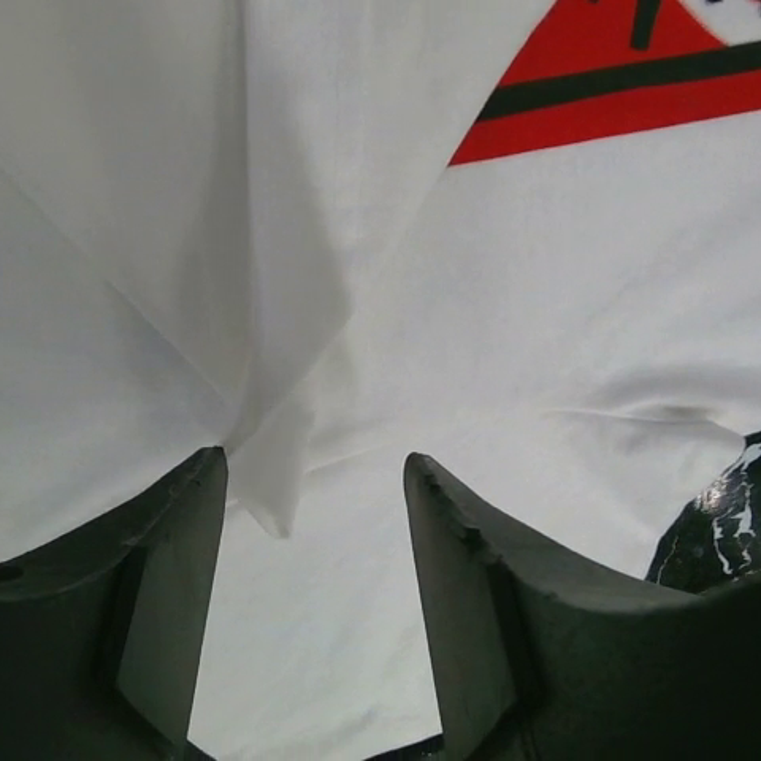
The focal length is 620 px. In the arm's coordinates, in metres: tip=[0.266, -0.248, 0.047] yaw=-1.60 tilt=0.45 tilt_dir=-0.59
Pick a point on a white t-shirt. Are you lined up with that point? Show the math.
White t-shirt: at (127, 233)
Going straight down, the gripper lands at: (287, 401)
Offset right in the picture: about -0.037 m
Offset up in the picture: about 0.050 m
Picture right, in the arm's axes = (cos(yaw), sin(yaw)) = (cos(-1.60), sin(-1.60)) = (-0.029, -1.000)
Picture up, in the arm's axes = (-sin(yaw), cos(yaw)) = (1.000, -0.029)
Move = offset right * picture right + offset up * picture up = -0.037 * (-0.029, -1.000) + 0.050 * (1.000, -0.029) = (0.051, 0.036) m
Goal = tip + move = (0.266, -0.248) + (0.051, 0.036) = (0.317, -0.212) m
Length of the move = sqrt(0.051^2 + 0.036^2) = 0.062 m
Lined up (within 0.02 m)? 0.062 >= 0.02, so no
